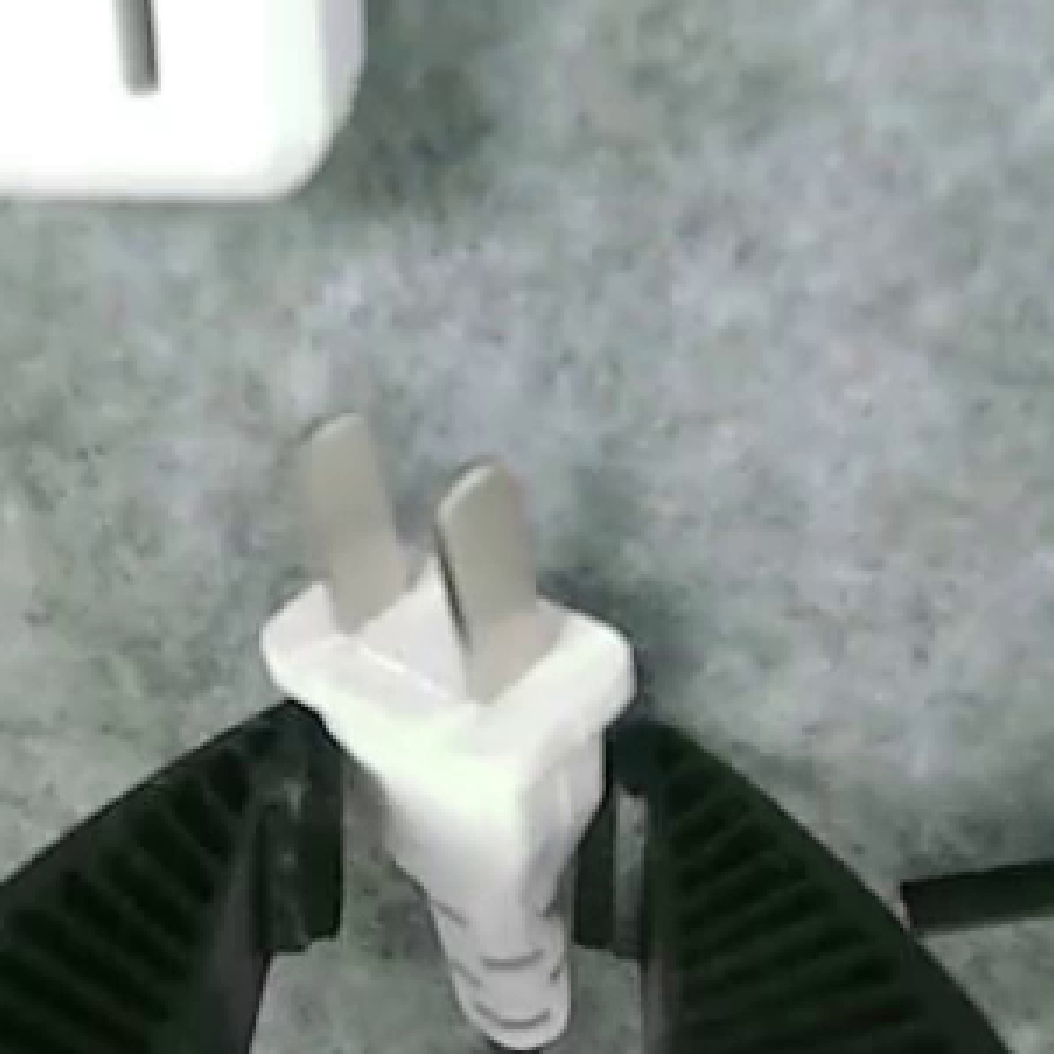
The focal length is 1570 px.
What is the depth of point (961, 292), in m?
0.099
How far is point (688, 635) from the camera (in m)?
0.112
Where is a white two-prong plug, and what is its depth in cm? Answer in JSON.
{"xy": [467, 691], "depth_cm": 10.5}
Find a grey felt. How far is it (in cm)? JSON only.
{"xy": [940, 155], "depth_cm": 9.6}
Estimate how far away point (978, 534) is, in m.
0.107
